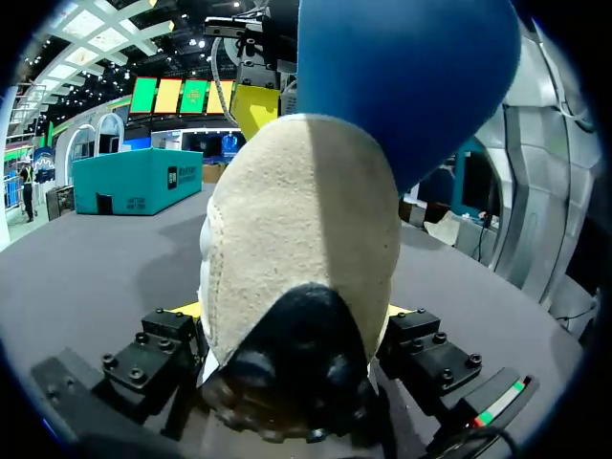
Q1. Is the distance from the camera to the surface at x=158, y=306 smaller than the distance from the camera to the surface at x=298, y=224? Write 1 for yes and 0 for no.
A1. 0

Q2. Depth ordering question: the surface at x=418, y=220 in front of the surface at x=402, y=274 relative to the camera? Write 1 for yes and 0 for no.
A2. 0

Q3. Estimate depth: the surface at x=192, y=243. Report lengths in cm.
A3. 25.1 centimetres.

Q4. Please compare the surface at x=181, y=301 and the surface at x=410, y=324 and say which is nearer to the camera.
A4. The surface at x=410, y=324.

Q5. what's the real distance the surface at x=418, y=220 to the surface at x=158, y=306
Report lengths in cm.
A5. 420.6 centimetres.

